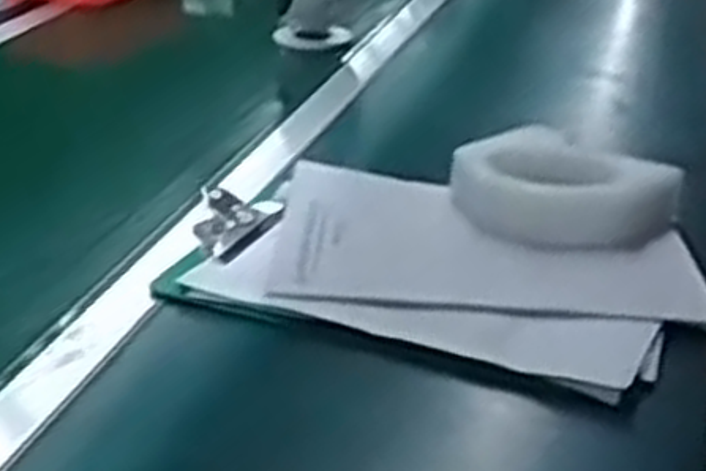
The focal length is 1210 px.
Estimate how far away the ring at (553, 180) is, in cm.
95.7
